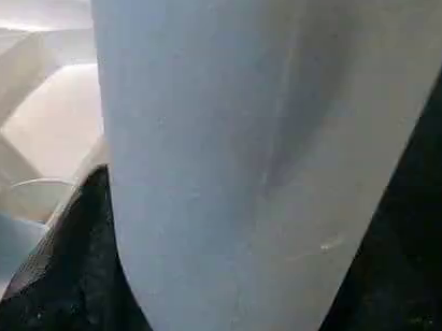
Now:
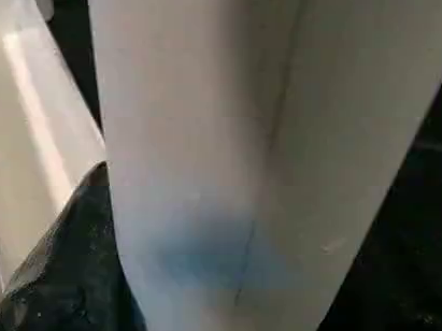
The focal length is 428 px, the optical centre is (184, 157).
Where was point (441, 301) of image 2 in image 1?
on the gripper
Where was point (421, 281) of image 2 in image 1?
on the gripper
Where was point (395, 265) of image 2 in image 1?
on the gripper
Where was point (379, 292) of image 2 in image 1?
on the gripper
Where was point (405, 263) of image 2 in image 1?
on the gripper
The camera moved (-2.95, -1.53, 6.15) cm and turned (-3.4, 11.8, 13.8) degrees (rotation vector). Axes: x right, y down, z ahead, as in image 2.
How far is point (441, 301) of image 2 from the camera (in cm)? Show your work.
Match in image 1: it moves with the camera, so can't triangulate
Depth by eye ≈ 6.1 cm
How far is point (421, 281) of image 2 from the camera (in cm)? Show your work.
Match in image 1: it moves with the camera, so can't triangulate
Depth by eye ≈ 6.4 cm
